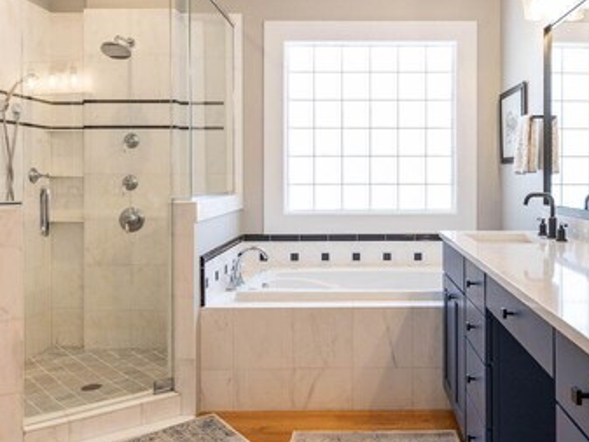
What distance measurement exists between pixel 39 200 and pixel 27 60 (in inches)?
28.3

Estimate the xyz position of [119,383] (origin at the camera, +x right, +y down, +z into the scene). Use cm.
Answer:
(-81, 76, 291)

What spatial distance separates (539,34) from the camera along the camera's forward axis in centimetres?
263

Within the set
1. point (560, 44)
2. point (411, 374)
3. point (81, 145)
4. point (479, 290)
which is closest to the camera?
point (479, 290)

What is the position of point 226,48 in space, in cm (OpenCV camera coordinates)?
(-42, -111, 357)

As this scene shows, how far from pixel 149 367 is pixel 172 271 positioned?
49cm

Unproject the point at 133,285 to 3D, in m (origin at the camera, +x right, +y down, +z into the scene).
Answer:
(-0.83, 0.33, 3.18)

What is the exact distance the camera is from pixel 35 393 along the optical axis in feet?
8.79

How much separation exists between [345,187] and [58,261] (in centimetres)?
171

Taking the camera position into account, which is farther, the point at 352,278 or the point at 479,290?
the point at 352,278

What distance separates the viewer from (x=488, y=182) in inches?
137

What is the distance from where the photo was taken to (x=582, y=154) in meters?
2.13

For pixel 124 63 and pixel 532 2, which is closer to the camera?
pixel 532 2

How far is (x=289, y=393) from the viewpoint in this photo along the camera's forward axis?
2.82 meters

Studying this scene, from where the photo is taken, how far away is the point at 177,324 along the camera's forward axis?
2.85 meters

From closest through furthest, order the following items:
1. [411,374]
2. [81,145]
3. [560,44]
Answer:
[560,44], [411,374], [81,145]

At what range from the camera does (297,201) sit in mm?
3727

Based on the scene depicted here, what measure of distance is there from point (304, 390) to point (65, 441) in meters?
1.03

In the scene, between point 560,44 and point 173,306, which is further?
point 173,306

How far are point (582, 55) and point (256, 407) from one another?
7.20 ft

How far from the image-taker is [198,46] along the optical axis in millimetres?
3272

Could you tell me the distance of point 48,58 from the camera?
3195 mm

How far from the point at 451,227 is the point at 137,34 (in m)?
2.20
